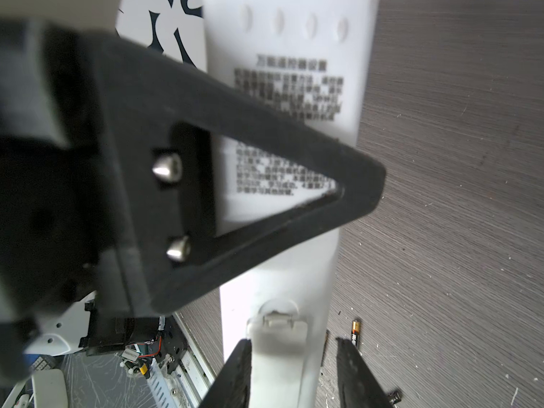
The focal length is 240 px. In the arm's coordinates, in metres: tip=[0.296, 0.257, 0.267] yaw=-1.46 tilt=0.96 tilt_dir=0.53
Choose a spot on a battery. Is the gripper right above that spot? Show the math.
Battery: at (355, 323)
Going straight down, the gripper lands at: (306, 347)
Error right in the image ≈ -0.051 m, after correcting for the viewing angle (in raw pixels, the point is right of the landing spot)
Error up in the image ≈ 0.002 m
Image right, in the arm's axes = (cos(yaw), sin(yaw)) = (cos(-1.46), sin(-1.46)) = (0.111, -0.994)
Image up, in the arm's axes = (-sin(yaw), cos(yaw)) = (0.994, 0.111)
Move = error right × image right + error up × image up = -0.051 × (0.111, -0.994) + 0.002 × (0.994, 0.111) = (-0.004, 0.051) m
Target = tip + move = (0.296, 0.257) + (-0.004, 0.051) = (0.292, 0.308) m
Length of the move = √((-0.004)² + 0.051²) = 0.051 m
Lined up (within 0.02 m)? 0.051 ≥ 0.02, so no
